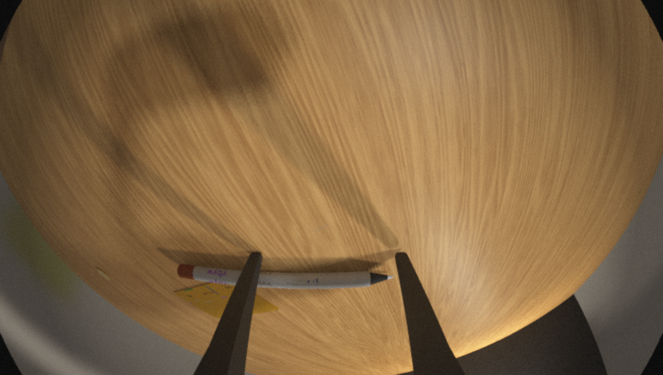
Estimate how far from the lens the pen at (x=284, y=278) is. ~119 millimetres
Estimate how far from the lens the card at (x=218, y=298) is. ~150 millimetres
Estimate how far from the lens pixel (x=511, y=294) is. ~202 millimetres
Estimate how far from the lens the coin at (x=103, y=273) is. ~147 millimetres
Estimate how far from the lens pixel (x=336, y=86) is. ~67 millimetres
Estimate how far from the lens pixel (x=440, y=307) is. ~180 millimetres
